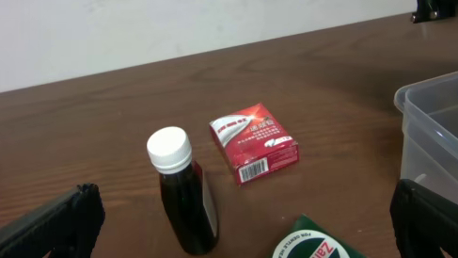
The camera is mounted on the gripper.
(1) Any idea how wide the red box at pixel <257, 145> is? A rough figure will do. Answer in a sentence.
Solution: Measured across, the red box at pixel <257, 145> comes to 3 in.
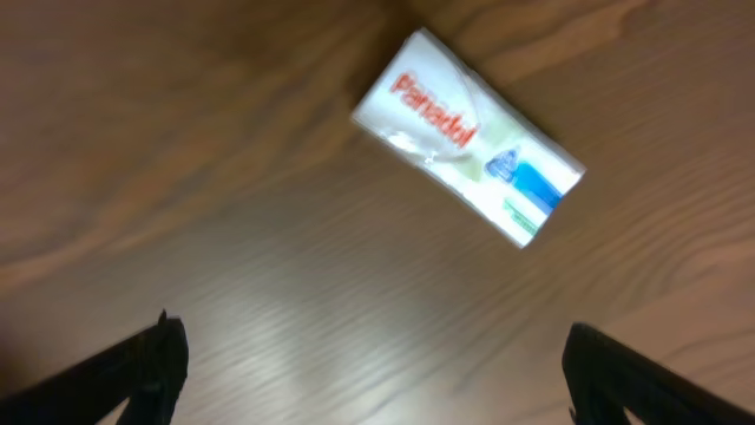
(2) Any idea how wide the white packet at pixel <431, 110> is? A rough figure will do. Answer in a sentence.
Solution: Measured across, the white packet at pixel <431, 110> comes to 2 in.
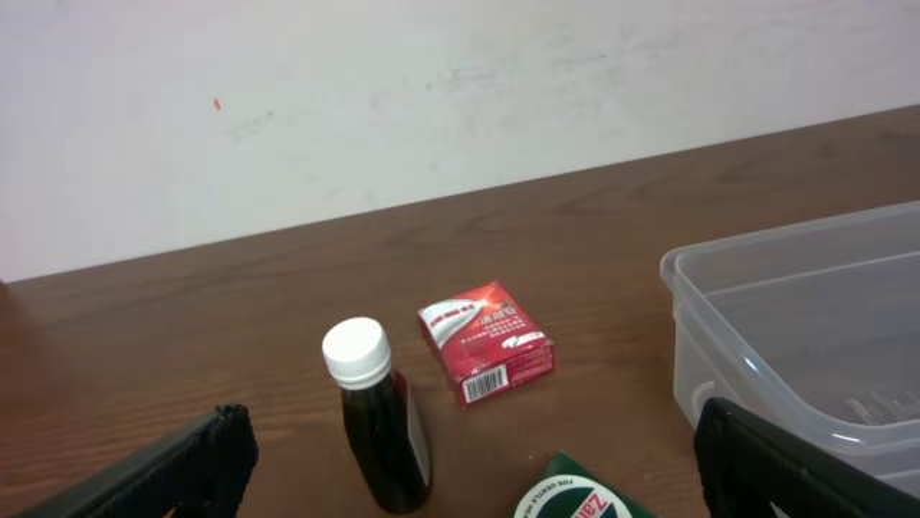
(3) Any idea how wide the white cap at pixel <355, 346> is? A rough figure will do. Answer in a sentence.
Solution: Measured across, the white cap at pixel <355, 346> comes to 1 in.
